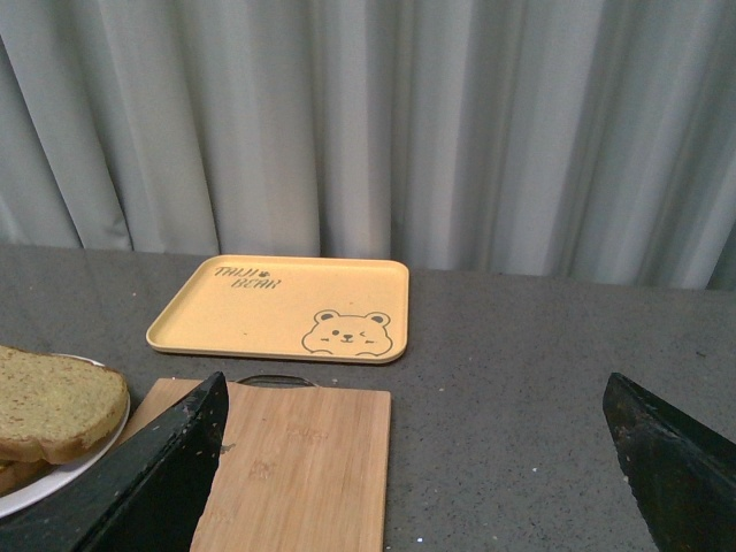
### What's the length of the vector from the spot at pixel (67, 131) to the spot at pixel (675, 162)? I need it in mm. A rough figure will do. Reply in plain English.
That's roughly 834 millimetres.

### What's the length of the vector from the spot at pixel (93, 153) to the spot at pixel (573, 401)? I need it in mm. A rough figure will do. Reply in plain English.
That's roughly 720 millimetres.

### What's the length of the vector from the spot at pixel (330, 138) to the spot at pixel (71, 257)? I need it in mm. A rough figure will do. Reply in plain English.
That's roughly 474 millimetres.

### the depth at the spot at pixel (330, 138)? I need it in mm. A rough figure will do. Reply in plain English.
It's 644 millimetres away.

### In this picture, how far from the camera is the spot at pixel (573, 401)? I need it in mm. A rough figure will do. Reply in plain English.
Roughly 460 millimetres.

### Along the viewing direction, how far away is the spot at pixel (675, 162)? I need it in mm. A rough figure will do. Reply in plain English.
That's 600 millimetres.

